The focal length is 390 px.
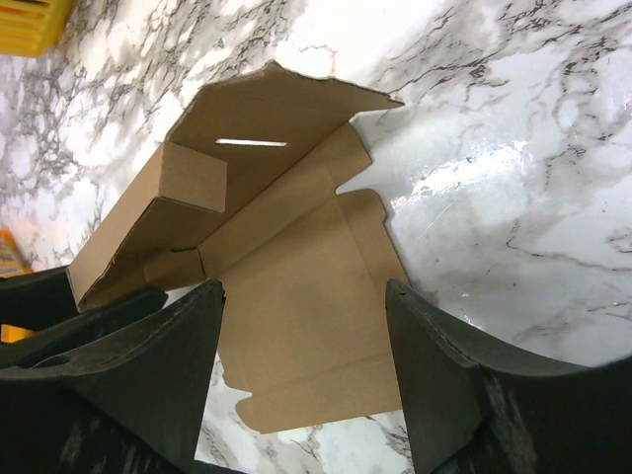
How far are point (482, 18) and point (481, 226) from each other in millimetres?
78

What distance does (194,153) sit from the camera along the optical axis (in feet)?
0.462

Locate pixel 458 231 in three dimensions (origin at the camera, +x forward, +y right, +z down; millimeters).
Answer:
(157, 57, -3)

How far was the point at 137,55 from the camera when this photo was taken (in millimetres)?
294

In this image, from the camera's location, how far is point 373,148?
17.7 cm

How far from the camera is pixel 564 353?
13.8 cm

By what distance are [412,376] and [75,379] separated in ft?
0.269

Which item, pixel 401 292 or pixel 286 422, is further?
pixel 286 422

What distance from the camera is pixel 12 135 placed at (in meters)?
0.509

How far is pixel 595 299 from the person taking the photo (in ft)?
0.429

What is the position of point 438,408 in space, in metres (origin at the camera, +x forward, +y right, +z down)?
(0.084, 0.026, 0.037)

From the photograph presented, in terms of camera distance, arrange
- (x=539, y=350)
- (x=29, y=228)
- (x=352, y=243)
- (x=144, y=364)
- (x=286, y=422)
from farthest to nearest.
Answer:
(x=29, y=228) → (x=286, y=422) → (x=352, y=243) → (x=539, y=350) → (x=144, y=364)

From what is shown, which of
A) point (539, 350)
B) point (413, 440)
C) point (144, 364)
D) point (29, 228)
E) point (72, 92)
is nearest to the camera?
point (144, 364)

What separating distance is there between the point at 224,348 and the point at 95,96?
260mm

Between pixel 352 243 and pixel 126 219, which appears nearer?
pixel 126 219

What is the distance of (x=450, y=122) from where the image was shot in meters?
0.154

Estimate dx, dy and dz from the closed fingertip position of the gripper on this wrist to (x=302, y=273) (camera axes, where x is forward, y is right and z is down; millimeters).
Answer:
(60, -3, -1)

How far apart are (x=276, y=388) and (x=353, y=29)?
7.92 inches

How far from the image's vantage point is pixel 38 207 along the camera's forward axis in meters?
0.477

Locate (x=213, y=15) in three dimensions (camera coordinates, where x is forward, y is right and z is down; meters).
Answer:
(0.235, -0.064, -0.137)

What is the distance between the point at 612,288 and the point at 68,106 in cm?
45.9

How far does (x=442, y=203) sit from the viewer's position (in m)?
0.160

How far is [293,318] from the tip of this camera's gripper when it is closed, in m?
0.073

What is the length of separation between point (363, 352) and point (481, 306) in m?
0.064

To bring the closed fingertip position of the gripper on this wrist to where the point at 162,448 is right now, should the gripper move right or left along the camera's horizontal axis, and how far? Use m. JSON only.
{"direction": "left", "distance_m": 0.031}

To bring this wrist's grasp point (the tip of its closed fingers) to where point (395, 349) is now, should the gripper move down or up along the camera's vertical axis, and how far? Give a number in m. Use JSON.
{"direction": "down", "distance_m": 0.018}

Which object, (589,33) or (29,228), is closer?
(589,33)
